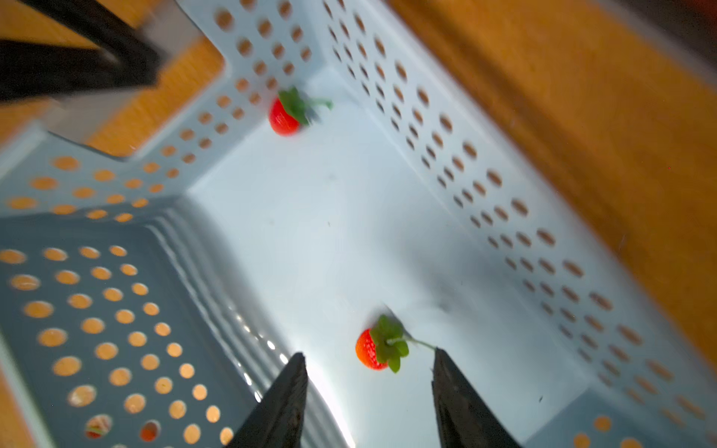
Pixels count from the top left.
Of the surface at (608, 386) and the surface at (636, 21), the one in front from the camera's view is the surface at (608, 386).
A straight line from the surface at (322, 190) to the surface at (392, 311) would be 0.097 m long.
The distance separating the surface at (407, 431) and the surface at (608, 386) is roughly 0.122 m.
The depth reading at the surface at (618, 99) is 0.184 m.
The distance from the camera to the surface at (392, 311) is 0.178 m.
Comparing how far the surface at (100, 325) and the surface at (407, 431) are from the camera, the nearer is the surface at (100, 325).
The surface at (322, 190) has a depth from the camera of 0.191 m.
